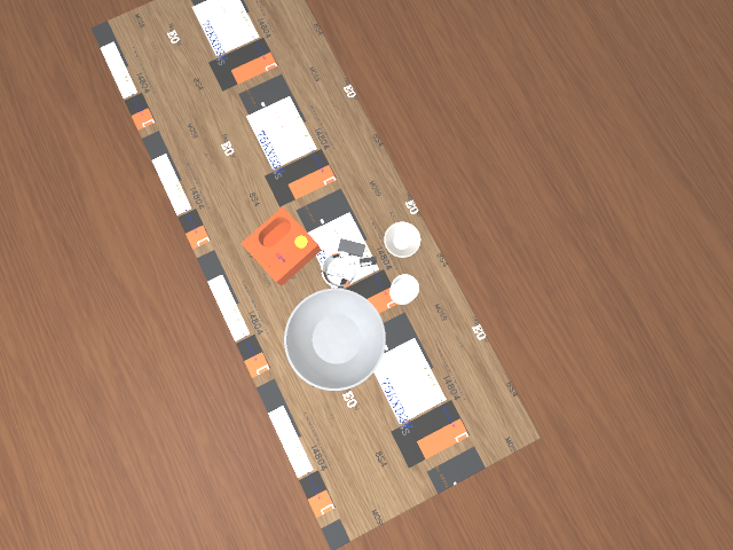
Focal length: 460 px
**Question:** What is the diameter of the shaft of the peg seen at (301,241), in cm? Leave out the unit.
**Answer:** 2.8

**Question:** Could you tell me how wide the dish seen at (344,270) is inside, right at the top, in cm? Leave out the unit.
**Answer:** 8.0

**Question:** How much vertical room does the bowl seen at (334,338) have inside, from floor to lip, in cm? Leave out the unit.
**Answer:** 6.5

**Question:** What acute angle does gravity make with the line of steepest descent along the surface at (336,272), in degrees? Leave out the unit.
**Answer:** 90

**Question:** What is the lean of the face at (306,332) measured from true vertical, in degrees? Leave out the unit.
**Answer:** 50

